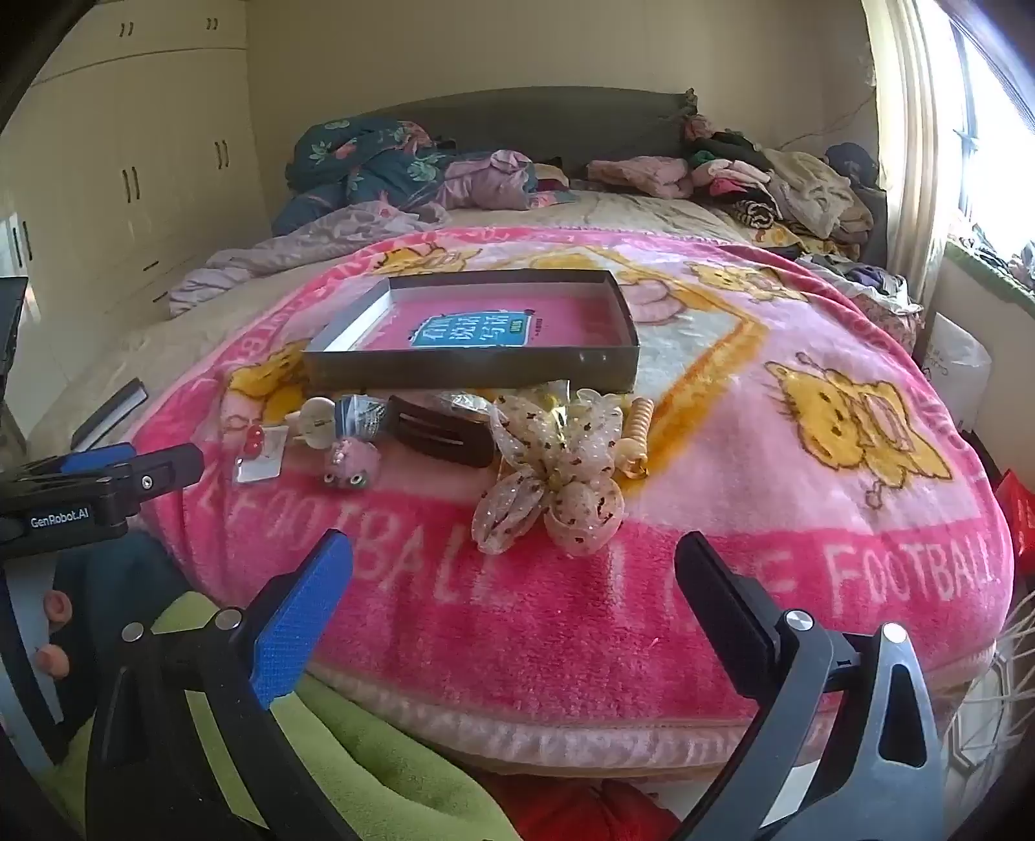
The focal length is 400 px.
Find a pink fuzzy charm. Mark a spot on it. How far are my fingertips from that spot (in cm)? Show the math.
Where the fingertips would meet: pixel (516, 535), depth ≈ 12.9 cm
Pink fuzzy charm: pixel (354, 462), depth ≈ 25.6 cm
Ahead = object depth − fingertip depth = 25.6 − 12.9 = 12.7 cm
Right of the fingertips ≈ -11.0 cm
Down from the fingertips ≈ -1.1 cm
Straight-line distance = √(ahead² + right² + down²) = √(12.7² + (-11.0)² + (-1.1)²) = 16.8 cm
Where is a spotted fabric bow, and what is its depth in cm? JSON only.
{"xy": [558, 453], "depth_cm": 23.7}
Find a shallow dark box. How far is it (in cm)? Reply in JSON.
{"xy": [605, 366], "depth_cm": 30.9}
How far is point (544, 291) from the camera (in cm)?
49.2
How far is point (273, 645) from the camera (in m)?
0.063
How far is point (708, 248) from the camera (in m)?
0.737
